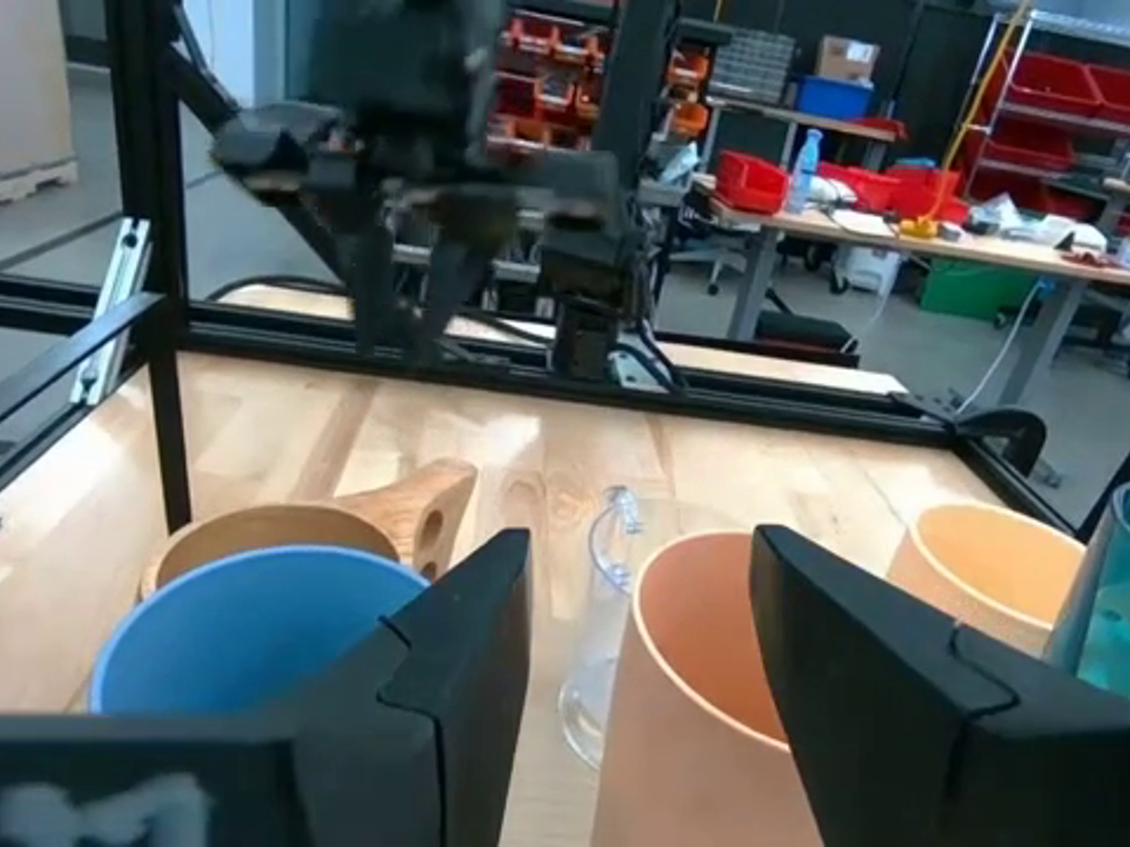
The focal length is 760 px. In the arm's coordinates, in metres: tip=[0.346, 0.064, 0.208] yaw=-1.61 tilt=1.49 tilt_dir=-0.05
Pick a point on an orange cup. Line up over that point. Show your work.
Orange cup: at (700, 789)
Going straight down, the gripper lands: below the picture
Error right in the picture ≈ 0.028 m
Error up in the picture ≈ 0.021 m
Picture right, in the arm's axes = (cos(yaw), sin(yaw)) = (cos(-1.61), sin(-1.61)) = (-0.039, -0.999)
Picture up, in the arm's axes = (-sin(yaw), cos(yaw)) = (0.999, -0.039)
Move = error right · picture right + error up · picture up = 0.028 · (-0.039, -0.999) + 0.021 · (0.999, -0.039) = (0.020, -0.029) m
New position = tip + move = (0.346, 0.064) + (0.020, -0.029) = (0.366, 0.035) m
Distance to move = √(0.020² + (-0.029)²) = 0.035 m
Lined up before the move (within 0.02 m)? 0.035 ≥ 0.02, so no
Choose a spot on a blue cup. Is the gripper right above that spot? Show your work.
Blue cup: at (262, 615)
Going straight down, the gripper lands: below the picture
Error right in the picture ≈ -0.083 m
Error up in the picture ≈ 0.077 m
Picture right, in the arm's axes = (cos(yaw), sin(yaw)) = (cos(-1.61), sin(-1.61)) = (-0.039, -0.999)
Picture up, in the arm's axes = (-sin(yaw), cos(yaw)) = (0.999, -0.039)
Move = error right · picture right + error up · picture up = -0.083 · (-0.039, -0.999) + 0.077 · (0.999, -0.039) = (0.080, 0.080) m
New position = tip + move = (0.346, 0.064) + (0.080, 0.080) = (0.426, 0.144) m
Distance to move = √(0.080² + 0.080²) = 0.113 m
Lined up (within 0.02 m)? 0.113 ≥ 0.02, so no
